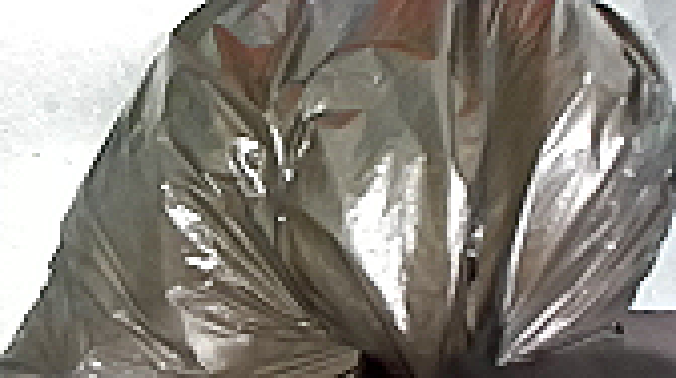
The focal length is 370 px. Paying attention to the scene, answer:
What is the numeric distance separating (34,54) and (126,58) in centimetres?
12.6

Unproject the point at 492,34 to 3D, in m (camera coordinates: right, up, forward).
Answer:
(0.055, 0.055, 0.129)

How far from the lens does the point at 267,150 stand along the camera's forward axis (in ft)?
0.43

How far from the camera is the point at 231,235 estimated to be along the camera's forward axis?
13.5 centimetres

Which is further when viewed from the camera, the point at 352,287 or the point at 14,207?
the point at 14,207

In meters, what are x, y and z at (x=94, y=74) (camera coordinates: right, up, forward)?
(-0.405, 0.191, 0.608)

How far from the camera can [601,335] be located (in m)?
0.15

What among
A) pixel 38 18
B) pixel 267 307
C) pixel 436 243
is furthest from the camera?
pixel 38 18

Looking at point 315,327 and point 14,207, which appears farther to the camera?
point 14,207

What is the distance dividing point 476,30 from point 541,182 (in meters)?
0.06

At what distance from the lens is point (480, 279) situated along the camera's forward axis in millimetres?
124

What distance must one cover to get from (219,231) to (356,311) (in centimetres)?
5.7

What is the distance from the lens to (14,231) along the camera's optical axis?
0.58 meters

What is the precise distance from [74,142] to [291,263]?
64.2 centimetres

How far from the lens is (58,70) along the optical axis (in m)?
0.58

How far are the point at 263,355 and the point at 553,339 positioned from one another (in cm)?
10.6

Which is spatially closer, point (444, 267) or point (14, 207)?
point (444, 267)

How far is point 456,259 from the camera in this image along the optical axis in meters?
0.12

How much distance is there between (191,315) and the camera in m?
0.14

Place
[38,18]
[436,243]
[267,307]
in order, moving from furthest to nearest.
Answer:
[38,18] → [267,307] → [436,243]

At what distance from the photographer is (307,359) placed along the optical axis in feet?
0.46

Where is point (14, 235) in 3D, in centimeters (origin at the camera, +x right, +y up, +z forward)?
(-51.3, -7.3, 57.8)
